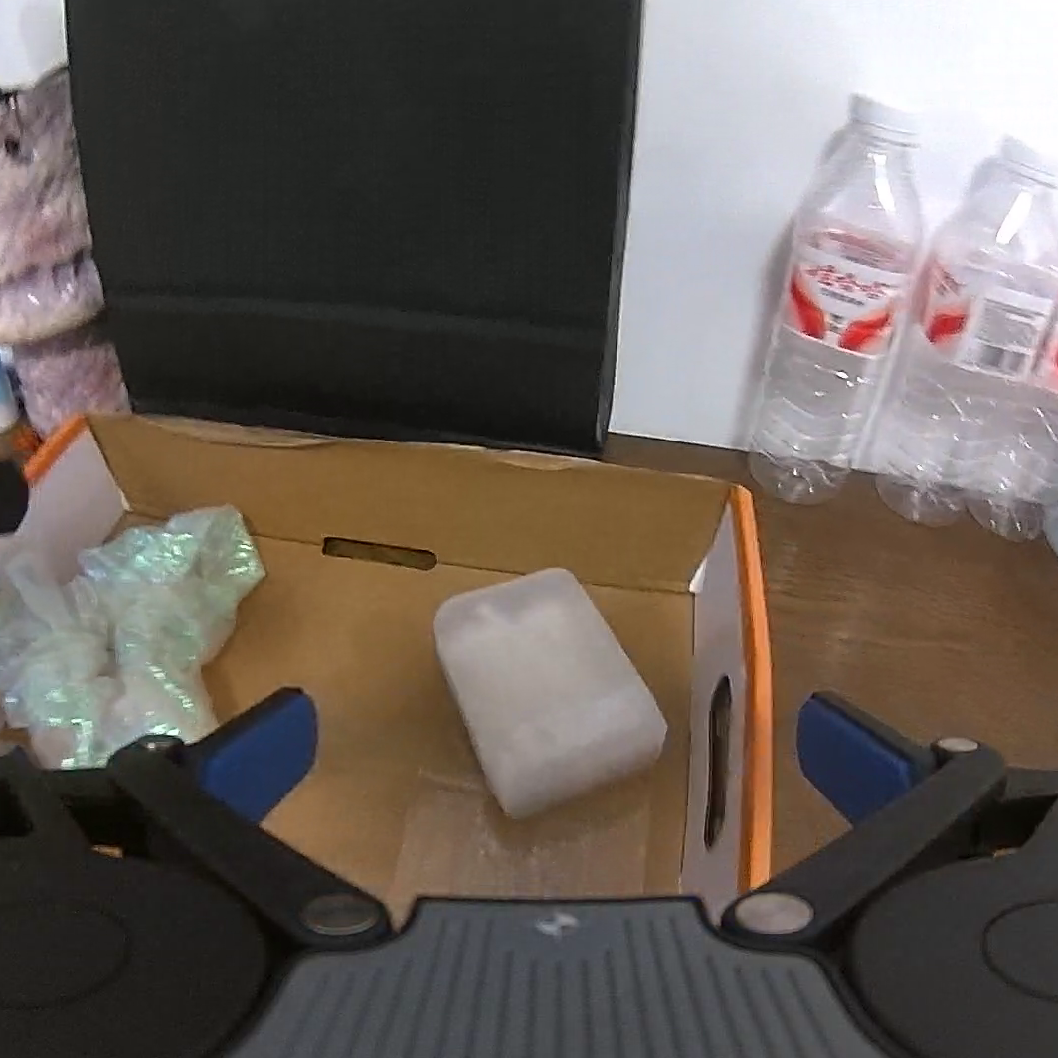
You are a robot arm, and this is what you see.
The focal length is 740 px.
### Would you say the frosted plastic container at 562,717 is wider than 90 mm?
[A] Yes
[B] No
[B] No

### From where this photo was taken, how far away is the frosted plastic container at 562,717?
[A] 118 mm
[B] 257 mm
[B] 257 mm

